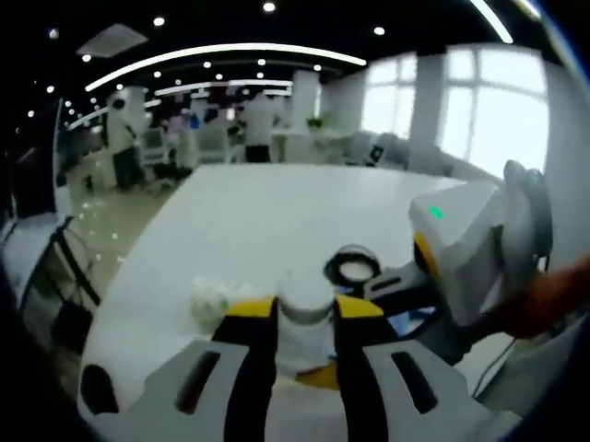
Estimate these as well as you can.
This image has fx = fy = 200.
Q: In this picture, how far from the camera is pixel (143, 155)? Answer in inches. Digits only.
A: 79.2
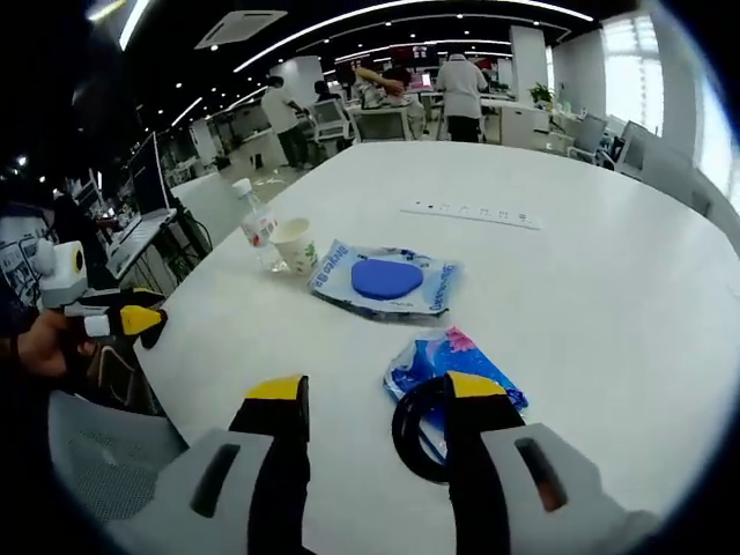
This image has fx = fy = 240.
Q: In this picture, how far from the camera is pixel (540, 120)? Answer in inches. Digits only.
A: 90.4
